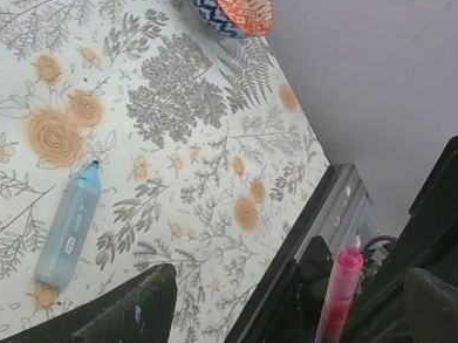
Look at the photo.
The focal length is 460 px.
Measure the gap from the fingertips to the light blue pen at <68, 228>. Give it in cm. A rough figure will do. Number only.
24

